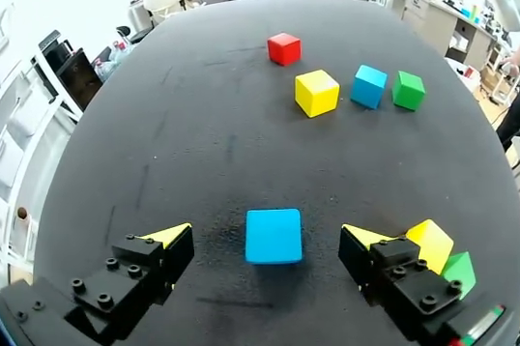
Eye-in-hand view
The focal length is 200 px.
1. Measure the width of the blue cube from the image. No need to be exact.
3 cm.
